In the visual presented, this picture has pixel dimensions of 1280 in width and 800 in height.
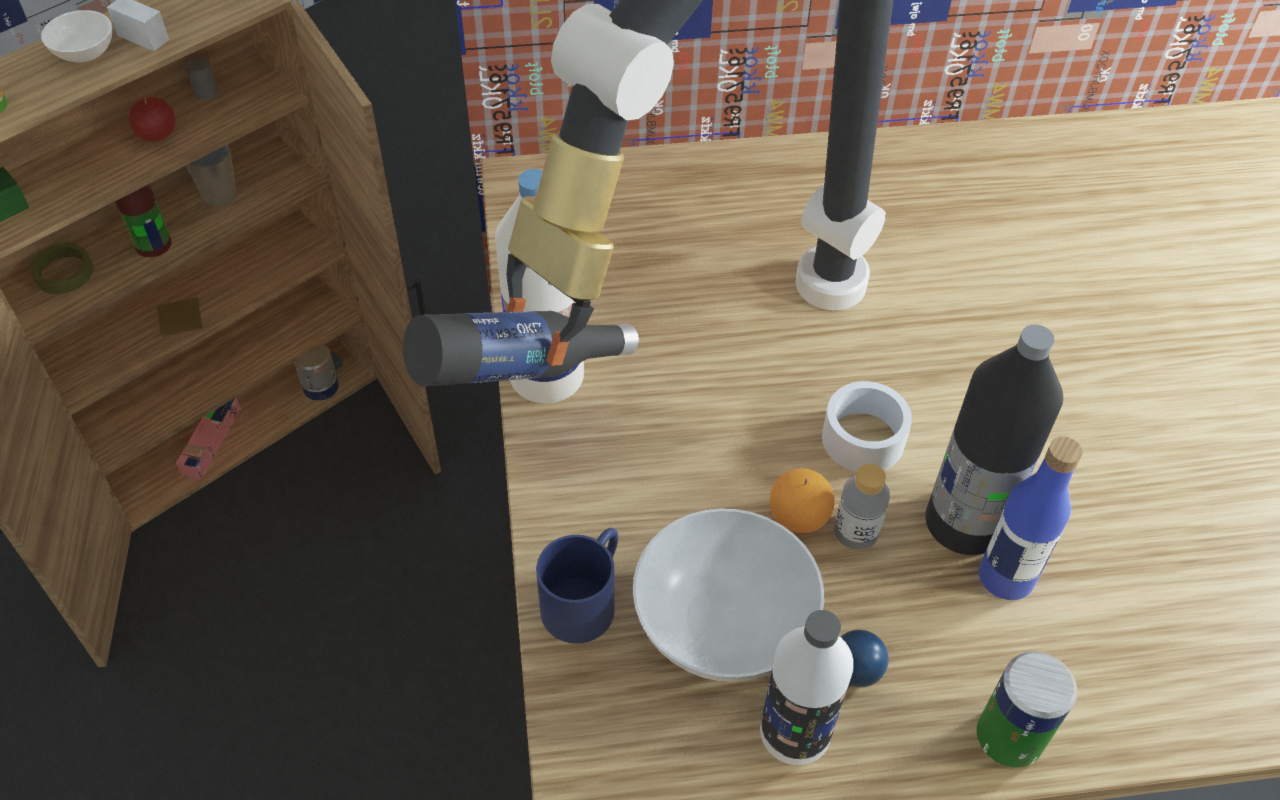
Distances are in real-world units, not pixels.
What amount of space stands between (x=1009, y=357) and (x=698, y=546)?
37.9cm

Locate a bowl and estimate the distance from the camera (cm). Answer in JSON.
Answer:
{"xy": [725, 592], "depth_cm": 136.4}

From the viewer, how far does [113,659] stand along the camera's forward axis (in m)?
2.345

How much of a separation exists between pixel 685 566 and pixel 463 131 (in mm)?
2106

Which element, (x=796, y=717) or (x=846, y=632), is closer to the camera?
(x=796, y=717)

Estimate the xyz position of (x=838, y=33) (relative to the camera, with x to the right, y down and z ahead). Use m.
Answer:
(0.200, -0.369, 1.306)

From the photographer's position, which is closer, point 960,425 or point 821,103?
point 960,425

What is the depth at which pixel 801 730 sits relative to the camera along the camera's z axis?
119.0 cm

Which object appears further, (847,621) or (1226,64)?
(1226,64)

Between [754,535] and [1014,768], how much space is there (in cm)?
34.1

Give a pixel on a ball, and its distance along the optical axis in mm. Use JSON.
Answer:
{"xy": [866, 657], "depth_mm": 1265}

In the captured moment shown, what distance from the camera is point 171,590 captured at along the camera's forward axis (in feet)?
7.981

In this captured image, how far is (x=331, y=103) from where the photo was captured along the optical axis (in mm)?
2038

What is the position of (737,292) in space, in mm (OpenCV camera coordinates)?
(122, -135, 1631)

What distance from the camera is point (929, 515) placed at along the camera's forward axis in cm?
141.0

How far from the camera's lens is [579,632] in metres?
1.311

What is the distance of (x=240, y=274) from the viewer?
94.92 inches

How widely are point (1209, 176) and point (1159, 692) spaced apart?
2.632 feet

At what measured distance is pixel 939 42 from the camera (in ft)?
5.646
